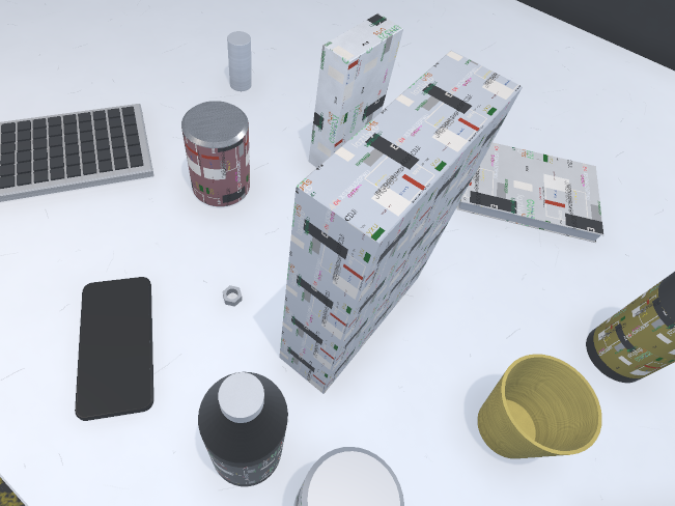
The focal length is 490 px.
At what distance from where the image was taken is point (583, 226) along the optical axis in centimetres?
64.4

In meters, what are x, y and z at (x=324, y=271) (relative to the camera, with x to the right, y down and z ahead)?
(-0.009, 0.012, 0.327)

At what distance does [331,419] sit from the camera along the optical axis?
48.3cm

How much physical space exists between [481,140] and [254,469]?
0.295m

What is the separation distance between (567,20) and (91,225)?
89.7 cm

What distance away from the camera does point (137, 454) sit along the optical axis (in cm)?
43.9

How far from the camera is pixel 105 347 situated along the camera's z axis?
48.0cm

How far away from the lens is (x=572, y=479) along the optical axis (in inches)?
19.15

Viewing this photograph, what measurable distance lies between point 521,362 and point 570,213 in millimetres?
286

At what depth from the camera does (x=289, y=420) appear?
47.7 cm

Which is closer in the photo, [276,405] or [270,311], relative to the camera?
[276,405]

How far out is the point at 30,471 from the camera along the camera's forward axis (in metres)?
0.419

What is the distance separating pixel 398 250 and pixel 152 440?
0.300 meters

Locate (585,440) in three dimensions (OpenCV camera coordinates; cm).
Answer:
(20.6, 15.7, 42.5)

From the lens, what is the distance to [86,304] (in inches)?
19.78

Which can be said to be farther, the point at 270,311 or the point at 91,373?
the point at 270,311
